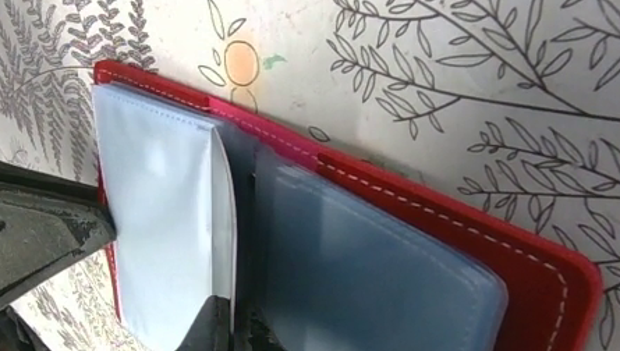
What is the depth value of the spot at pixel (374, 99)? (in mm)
approx. 122 millimeters

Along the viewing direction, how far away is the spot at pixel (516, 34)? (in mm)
approx. 99 millimeters

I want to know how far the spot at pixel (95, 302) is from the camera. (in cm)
approx. 26.2 centimeters

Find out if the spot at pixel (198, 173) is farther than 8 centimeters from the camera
yep

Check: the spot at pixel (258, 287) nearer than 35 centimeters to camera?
yep

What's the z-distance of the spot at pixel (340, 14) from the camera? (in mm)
approx. 122 millimeters

